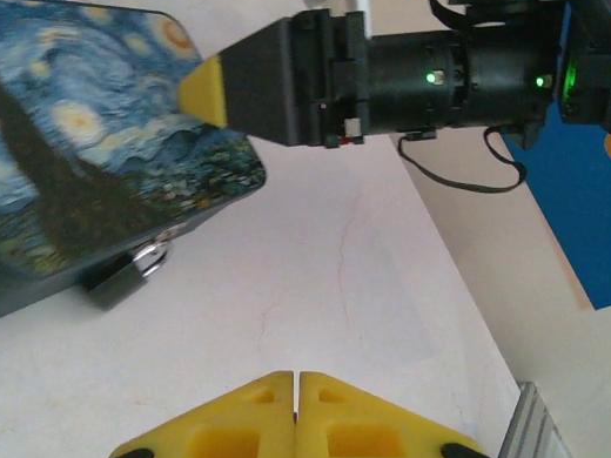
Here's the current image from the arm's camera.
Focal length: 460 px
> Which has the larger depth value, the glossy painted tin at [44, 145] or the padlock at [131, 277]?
The padlock
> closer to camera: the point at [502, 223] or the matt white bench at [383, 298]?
The matt white bench at [383, 298]
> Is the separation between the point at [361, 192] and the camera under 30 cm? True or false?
False
